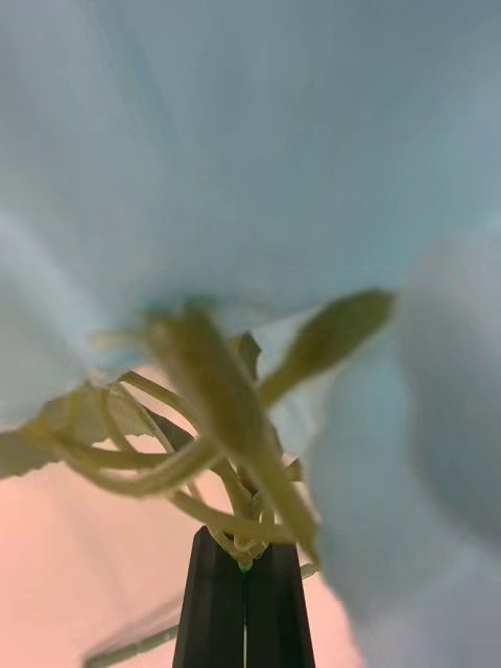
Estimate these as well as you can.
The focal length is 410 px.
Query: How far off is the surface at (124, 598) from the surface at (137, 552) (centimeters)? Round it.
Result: 3cm
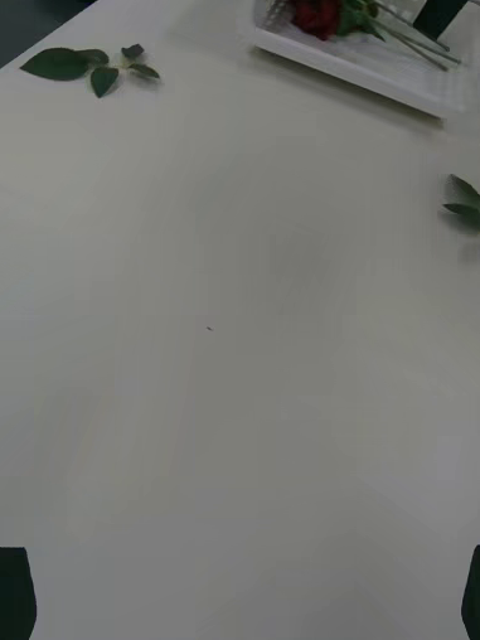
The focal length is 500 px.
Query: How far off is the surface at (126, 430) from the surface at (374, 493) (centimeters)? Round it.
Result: 20cm
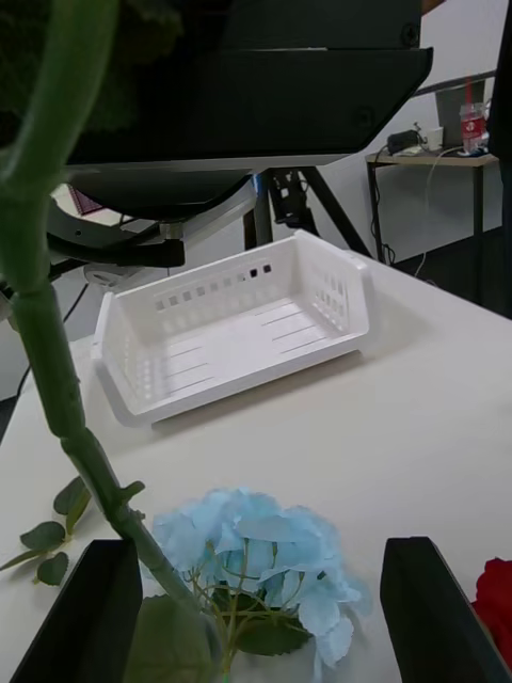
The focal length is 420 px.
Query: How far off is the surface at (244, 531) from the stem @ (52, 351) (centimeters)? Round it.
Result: 26cm
